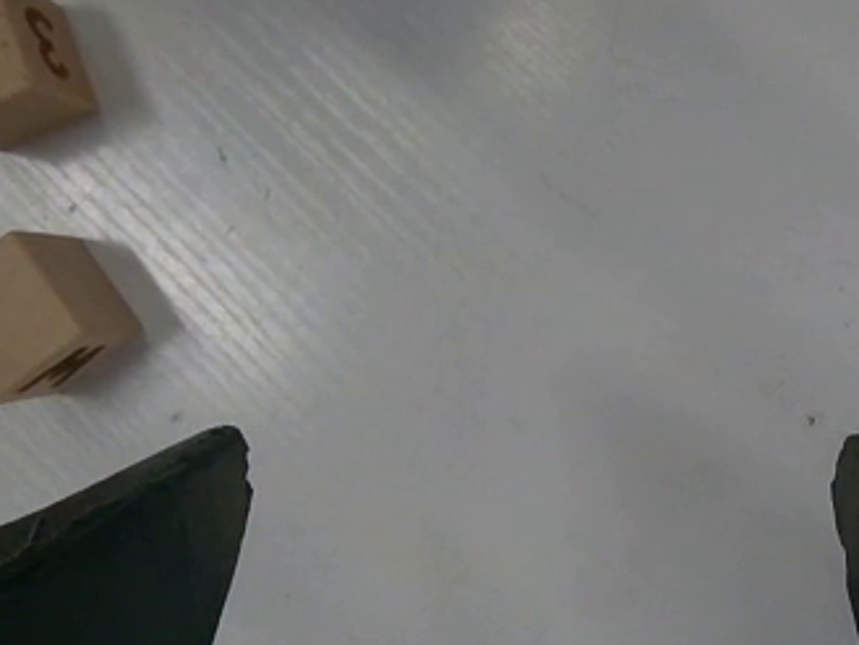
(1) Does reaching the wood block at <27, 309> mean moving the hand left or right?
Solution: Left, judging by the image.
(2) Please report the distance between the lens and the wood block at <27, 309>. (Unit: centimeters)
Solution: Maybe 23.4 centimeters.
